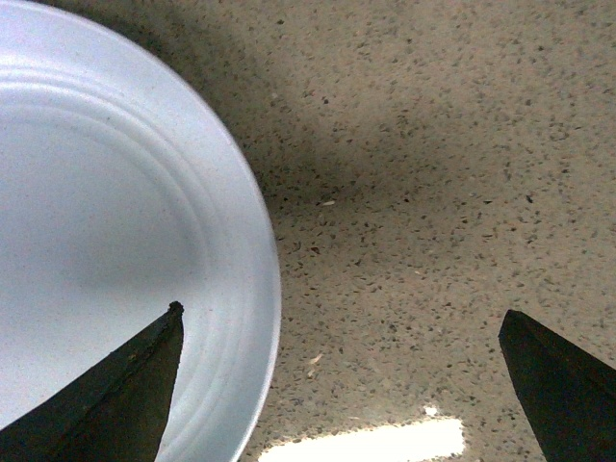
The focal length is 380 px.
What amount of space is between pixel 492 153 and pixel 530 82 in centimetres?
4.1

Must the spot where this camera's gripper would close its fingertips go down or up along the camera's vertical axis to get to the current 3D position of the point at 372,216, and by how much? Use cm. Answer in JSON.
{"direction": "up", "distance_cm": 3.1}

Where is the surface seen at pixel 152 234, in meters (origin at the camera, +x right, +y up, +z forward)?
(-0.064, 0.001, 0.158)

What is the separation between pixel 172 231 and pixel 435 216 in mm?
117

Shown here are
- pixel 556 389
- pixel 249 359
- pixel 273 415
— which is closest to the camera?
pixel 556 389

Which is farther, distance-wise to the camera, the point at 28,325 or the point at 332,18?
the point at 332,18

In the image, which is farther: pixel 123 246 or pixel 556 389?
pixel 123 246

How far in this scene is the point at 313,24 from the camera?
177 mm

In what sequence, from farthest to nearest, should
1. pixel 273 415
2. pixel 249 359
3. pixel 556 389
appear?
pixel 273 415 > pixel 249 359 > pixel 556 389

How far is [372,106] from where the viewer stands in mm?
177

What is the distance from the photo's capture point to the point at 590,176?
0.602ft

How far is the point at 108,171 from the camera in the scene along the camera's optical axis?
0.514 ft

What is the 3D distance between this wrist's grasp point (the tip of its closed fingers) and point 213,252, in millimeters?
72

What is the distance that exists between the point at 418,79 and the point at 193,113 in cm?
10.5

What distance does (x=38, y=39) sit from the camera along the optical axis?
0.464 ft

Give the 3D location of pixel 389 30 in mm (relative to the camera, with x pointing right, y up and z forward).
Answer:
(38, 97, 180)

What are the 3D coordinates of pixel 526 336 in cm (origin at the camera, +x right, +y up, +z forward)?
(5.1, -2.4, 9.0)

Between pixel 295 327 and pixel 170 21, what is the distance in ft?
0.488

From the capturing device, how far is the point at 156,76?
0.142 m

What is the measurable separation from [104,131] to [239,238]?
71 millimetres

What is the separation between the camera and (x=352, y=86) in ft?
0.581

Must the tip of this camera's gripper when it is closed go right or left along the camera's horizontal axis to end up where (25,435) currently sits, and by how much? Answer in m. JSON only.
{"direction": "left", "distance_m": 0.052}

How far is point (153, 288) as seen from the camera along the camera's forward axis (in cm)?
15.7

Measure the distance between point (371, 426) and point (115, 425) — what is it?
0.420 feet

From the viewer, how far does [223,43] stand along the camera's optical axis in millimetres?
174

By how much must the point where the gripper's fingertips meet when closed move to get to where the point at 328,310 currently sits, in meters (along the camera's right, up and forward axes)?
(0.001, -0.011, 0.071)
